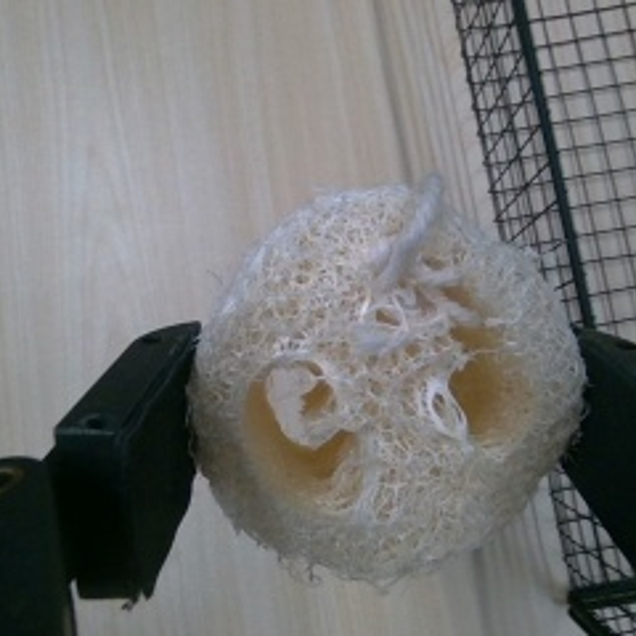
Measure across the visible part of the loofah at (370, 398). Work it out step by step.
Real span ≈ 5.2 cm
Edges: (257, 536), (500, 242)
Apparent span = sqrt((500 - 257)^2 + (536 - 242)^2) = 381 px
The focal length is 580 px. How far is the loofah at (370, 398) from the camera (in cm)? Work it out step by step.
Distance = focal length * real span / apparent span = 580 * 5.2 / 381 = 7.9 cm
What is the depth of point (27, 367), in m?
0.255
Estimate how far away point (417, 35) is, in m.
0.267
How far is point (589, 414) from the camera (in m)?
0.085
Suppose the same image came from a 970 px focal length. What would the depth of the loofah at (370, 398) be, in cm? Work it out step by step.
Distance = focal length * real span / apparent span = 970 * 5.2 / 381 = 13.2 cm
